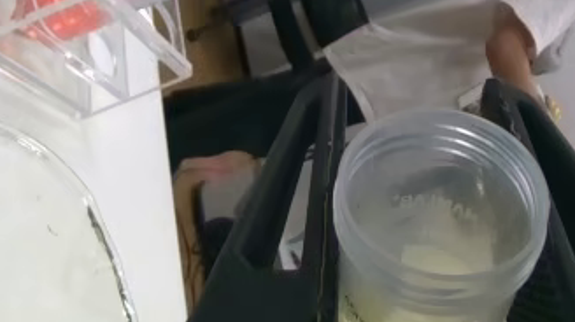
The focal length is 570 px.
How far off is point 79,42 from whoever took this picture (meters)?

0.360 meters

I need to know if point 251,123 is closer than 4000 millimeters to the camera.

Yes

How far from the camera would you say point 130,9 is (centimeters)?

28.7 centimeters

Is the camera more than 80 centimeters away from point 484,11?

Yes

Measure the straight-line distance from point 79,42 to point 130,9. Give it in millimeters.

88 millimeters

